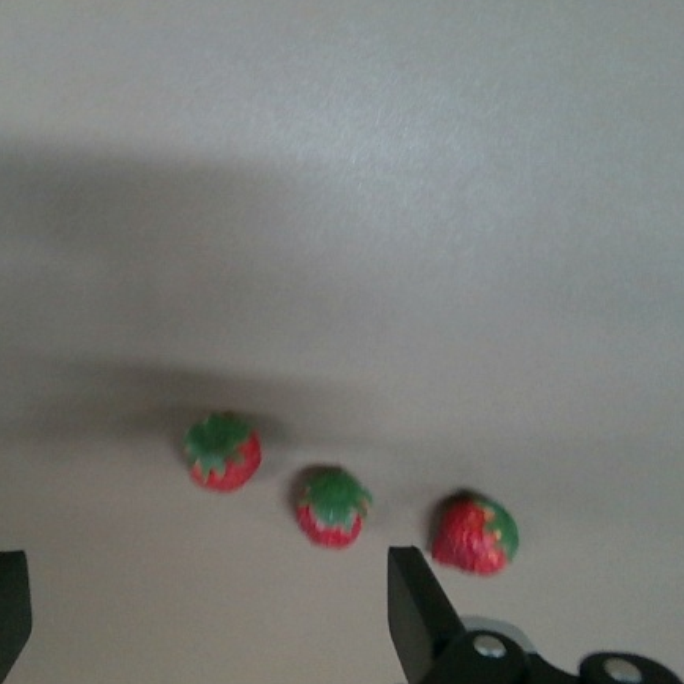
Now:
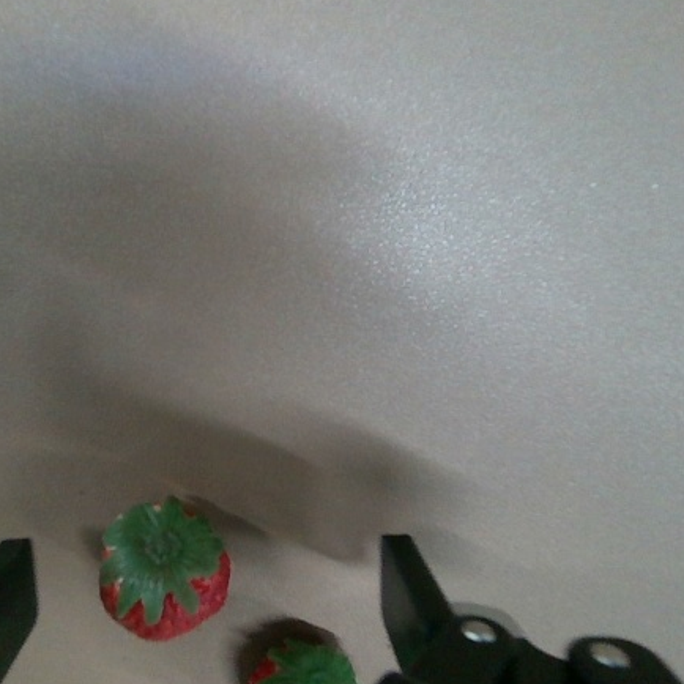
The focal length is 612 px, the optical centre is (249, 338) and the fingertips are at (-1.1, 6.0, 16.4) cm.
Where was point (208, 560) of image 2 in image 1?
[242, 435]
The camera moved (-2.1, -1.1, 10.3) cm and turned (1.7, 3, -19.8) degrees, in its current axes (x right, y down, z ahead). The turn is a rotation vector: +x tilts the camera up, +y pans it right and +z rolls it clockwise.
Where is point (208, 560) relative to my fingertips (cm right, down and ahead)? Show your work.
In image 1: (242, 435)
Lens distortion: small
With the camera's turn undone = (242, 435) rotated by (-1.7, -3, 19.8) degrees = (175, 440)
Disparity in y = 440 - 560 = -120 px
Pixels from centre = 440 - 338 = 102 px
Depth = (focal length * move down - pixels from centre * move ahead) / disparity = (612 * (-1.1) - 102 * 10.3) / (-120) = (-673.2 - 1050.6) / (-120) = -1723.8 / (-120) = 14.4 cm
Right of the camera = (x - centre x) * depth / focal length = (208 - 249) * 14.4 / 612 = -1.0 cm
Down from the camera = (y - centre y) * depth / focal length = (560 - 338) * 14.4 / 612 = 5.2 cm
From the fingertips = (right, down, depth) - fingertips = (-1.0, 5.2, 14.4) - (-1.1, 6.0, 16.4) = (0.1, -0.8, -2.0) cm
Between the fingers? yes
